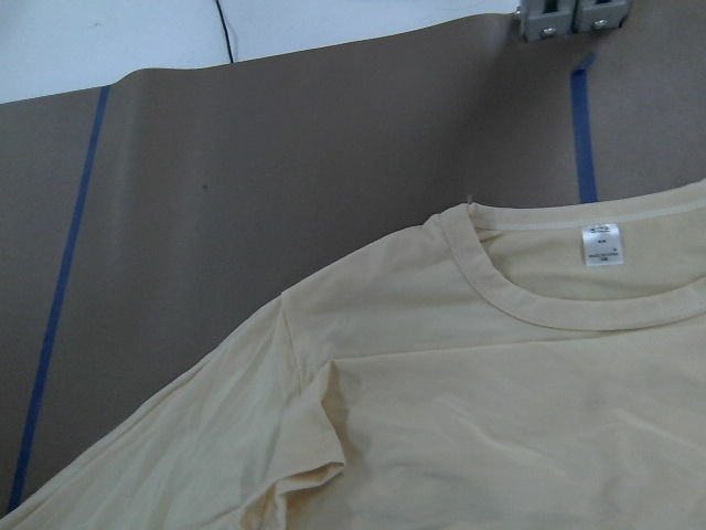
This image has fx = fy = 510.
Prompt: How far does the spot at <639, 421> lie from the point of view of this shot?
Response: Approximately 27.3 cm.

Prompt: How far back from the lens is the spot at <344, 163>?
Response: I'd estimate 37.7 cm.

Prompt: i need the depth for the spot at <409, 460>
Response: Estimated at 29.8 cm.

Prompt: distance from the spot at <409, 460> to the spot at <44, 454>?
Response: approx 26.7 cm

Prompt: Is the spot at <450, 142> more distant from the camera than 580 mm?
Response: No.

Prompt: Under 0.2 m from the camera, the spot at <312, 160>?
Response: No.

